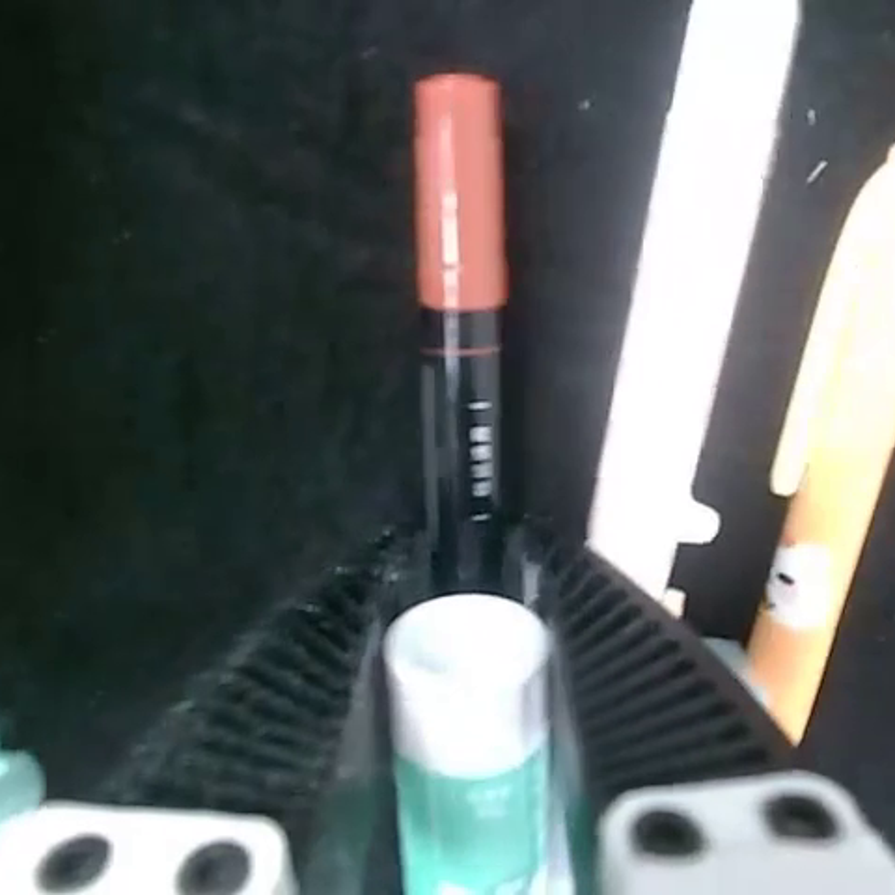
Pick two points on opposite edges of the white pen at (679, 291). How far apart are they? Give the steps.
True size: about 1.4 cm
Endpoints: (635, 284), (736, 301)
Size in the image = sqrt((736 - 635)^2 + (301 - 284)^2) = 102 px
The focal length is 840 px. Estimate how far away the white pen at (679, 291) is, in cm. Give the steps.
Depth = focal length * true size / size in the image = 840 * 1.4 / 102 = 11.5 cm
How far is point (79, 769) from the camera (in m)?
0.140
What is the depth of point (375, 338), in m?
0.118
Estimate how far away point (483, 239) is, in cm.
10.2
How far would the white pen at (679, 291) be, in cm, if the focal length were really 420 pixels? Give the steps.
Depth = focal length * true size / size in the image = 420 * 1.4 / 102 = 5.8 cm
